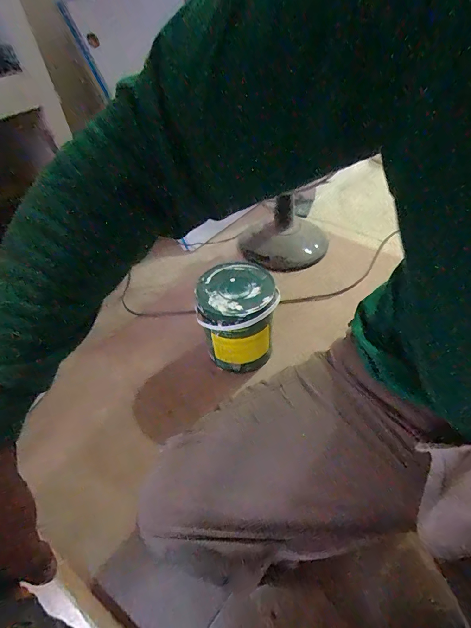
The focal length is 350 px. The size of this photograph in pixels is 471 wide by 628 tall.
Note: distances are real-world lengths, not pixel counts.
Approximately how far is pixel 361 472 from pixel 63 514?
0.59 m

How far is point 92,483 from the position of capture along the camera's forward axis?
28.15 inches

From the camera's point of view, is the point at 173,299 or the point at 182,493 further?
the point at 173,299

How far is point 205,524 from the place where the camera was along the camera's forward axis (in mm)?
422

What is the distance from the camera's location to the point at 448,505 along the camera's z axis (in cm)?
27.0

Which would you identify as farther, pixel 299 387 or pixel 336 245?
pixel 336 245

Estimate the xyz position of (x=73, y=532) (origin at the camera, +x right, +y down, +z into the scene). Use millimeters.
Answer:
(-307, 414, 657)

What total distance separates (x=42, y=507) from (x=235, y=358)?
1.548 feet

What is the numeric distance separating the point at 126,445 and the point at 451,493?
2.196ft

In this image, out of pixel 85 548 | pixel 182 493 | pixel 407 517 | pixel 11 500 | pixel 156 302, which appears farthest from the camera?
pixel 156 302

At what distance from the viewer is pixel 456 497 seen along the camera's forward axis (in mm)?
264

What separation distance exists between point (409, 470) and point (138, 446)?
60.6 cm

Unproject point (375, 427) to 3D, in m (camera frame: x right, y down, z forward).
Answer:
(0.156, 0.126, 0.384)

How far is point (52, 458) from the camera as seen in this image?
699 mm

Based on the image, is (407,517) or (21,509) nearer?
(21,509)

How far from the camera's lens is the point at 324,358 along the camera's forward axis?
1.554 ft

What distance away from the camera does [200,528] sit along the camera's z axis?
422 millimetres

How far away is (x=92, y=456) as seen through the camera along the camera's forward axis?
28.97 inches

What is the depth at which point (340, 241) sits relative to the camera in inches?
44.93

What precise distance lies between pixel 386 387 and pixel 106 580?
60.8cm

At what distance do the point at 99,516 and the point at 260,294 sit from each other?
0.55 meters

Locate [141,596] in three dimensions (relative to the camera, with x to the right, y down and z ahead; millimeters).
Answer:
(-167, 499, 612)

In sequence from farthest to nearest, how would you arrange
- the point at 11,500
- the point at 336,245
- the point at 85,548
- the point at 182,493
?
the point at 336,245 > the point at 85,548 > the point at 182,493 > the point at 11,500
